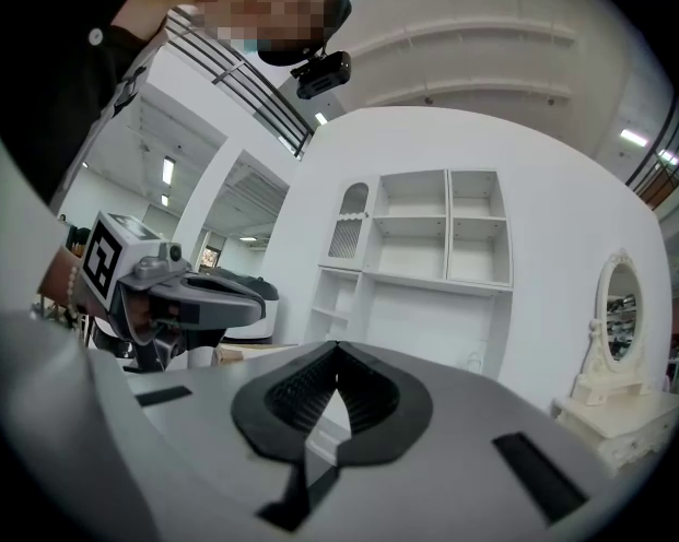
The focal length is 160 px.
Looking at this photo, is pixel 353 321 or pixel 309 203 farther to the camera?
pixel 309 203

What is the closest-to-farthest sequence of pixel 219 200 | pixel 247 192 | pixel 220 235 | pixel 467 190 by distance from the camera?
pixel 467 190 < pixel 247 192 < pixel 219 200 < pixel 220 235

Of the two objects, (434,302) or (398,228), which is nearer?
(434,302)

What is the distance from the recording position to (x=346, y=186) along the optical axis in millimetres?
1057

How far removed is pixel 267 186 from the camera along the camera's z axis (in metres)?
2.347

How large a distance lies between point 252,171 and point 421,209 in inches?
88.47

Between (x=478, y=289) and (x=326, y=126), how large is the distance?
2.998 meters

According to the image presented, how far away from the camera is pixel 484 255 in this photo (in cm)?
74.0

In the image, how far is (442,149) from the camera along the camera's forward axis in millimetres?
1036

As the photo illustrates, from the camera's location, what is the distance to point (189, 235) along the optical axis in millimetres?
1160

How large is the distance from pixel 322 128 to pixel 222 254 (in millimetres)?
6498

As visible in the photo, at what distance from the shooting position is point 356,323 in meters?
0.864

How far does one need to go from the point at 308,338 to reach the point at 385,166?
1498 mm

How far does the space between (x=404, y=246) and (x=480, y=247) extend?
457mm

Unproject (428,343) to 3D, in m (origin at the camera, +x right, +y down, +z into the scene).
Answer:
(0.487, 0.404, 0.807)

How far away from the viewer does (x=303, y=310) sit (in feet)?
4.332

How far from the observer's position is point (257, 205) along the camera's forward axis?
122.23 inches

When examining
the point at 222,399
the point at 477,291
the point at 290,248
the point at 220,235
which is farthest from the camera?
the point at 220,235

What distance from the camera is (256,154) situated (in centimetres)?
156.7

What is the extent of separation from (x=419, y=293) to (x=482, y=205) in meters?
0.690

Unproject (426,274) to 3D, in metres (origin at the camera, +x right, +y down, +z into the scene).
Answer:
(0.507, 0.024, 0.891)

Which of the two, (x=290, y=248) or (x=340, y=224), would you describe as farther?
(x=290, y=248)

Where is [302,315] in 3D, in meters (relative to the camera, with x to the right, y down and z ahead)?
(-0.304, 0.364, 1.312)
